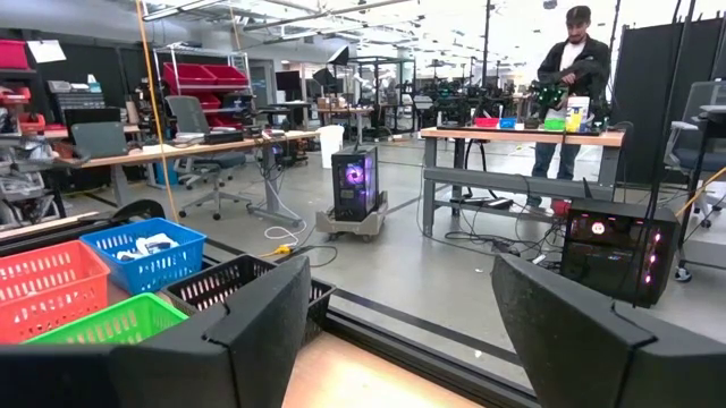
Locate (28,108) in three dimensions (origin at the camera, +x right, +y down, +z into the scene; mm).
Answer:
(-1610, -466, 1738)

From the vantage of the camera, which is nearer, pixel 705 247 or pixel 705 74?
pixel 705 247

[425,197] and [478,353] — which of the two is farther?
[425,197]

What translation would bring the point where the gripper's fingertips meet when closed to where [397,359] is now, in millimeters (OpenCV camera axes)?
(21, 132, 247)

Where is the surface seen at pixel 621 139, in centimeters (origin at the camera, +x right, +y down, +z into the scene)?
(124.3, -31.9, 176.8)

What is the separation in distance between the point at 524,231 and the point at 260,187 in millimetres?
2568

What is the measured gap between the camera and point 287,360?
0.09m

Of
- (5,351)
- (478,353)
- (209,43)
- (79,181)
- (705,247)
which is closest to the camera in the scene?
(5,351)

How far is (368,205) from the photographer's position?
260.5cm

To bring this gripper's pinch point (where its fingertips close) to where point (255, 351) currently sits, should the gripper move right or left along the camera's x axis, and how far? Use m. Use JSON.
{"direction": "left", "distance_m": 0.031}

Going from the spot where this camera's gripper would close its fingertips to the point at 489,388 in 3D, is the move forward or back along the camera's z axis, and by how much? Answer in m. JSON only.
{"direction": "forward", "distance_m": 0.196}

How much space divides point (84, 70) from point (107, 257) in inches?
148.30

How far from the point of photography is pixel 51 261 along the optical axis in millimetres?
487

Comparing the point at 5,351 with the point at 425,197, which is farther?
the point at 425,197

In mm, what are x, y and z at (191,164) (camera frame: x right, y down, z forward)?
(-1693, -395, 3549)

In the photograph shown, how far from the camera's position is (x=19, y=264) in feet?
1.53

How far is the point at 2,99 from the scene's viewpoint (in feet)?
5.16

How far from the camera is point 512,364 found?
1.33 meters

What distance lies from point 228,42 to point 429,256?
396.1 centimetres

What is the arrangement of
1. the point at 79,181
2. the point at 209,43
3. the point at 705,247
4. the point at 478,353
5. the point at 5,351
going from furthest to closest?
1. the point at 209,43
2. the point at 79,181
3. the point at 705,247
4. the point at 478,353
5. the point at 5,351

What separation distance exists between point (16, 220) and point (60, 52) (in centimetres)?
233.0

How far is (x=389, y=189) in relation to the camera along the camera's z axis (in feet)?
12.03

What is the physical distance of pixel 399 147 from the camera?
4.90 metres

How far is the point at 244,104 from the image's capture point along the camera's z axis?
3.93 meters

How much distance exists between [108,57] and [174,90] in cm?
61.3

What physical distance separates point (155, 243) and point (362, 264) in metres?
1.66

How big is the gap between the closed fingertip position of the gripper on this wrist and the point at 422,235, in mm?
2491
